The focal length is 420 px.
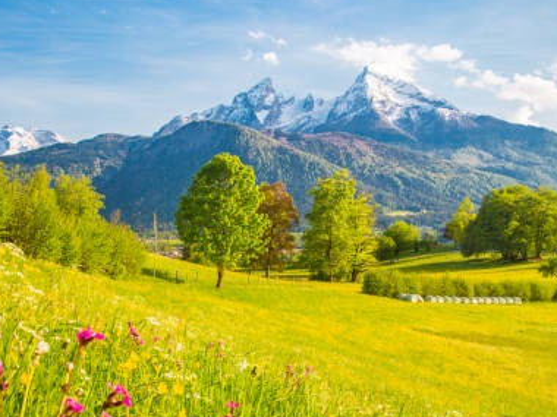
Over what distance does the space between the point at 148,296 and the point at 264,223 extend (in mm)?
19224

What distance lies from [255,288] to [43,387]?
39.4m

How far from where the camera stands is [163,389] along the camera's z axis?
2.09 metres

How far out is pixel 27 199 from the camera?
1115 inches

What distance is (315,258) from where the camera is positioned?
61339mm

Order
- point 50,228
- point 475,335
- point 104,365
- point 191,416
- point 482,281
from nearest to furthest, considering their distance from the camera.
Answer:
point 191,416 < point 104,365 < point 50,228 < point 475,335 < point 482,281

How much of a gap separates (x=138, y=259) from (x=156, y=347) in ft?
120

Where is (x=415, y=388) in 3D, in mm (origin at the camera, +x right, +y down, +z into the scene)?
(5474, 7259, 16630)

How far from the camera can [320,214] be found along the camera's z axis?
2404 inches

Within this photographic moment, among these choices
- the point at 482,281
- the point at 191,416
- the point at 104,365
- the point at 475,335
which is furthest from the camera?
the point at 482,281

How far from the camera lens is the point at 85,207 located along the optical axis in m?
59.2

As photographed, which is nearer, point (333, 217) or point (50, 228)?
point (50, 228)

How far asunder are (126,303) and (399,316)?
28738mm

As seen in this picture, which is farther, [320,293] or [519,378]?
[320,293]

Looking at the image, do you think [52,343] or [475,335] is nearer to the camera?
[52,343]

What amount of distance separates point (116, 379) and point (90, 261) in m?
30.1

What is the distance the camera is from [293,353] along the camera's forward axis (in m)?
16.8

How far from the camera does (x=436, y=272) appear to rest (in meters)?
79.6

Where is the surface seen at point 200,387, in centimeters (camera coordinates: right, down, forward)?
(-64, 147, 332)

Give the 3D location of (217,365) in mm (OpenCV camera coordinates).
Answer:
(-669, 1728, 4474)

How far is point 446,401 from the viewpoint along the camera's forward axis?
1529cm

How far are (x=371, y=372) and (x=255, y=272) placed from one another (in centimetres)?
6053

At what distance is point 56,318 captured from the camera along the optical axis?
4.56 metres
